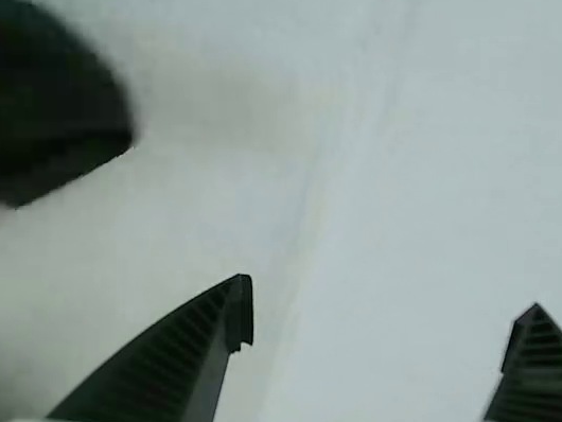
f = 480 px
- the point at [20, 306] observed depth: 19.4 cm.
- nearer to lens (the point at [275, 250] / the point at [109, 414]): The point at [109, 414].
- the point at [267, 148] camera range: 19.7 cm.
- depth of the point at [425, 266]: 21.4 cm.
- the point at [20, 306]–the point at [109, 414] distance: 13.7 cm.
- est. distance the point at [331, 99] to the point at [267, 148]: 3.3 cm.
